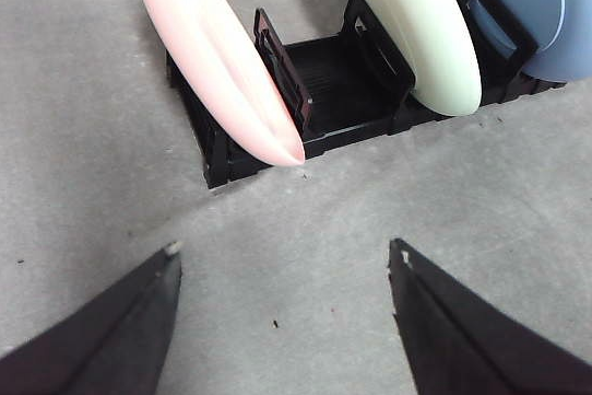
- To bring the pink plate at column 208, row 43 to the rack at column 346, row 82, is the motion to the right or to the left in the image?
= right
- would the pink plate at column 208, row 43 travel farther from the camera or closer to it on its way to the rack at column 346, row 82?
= farther
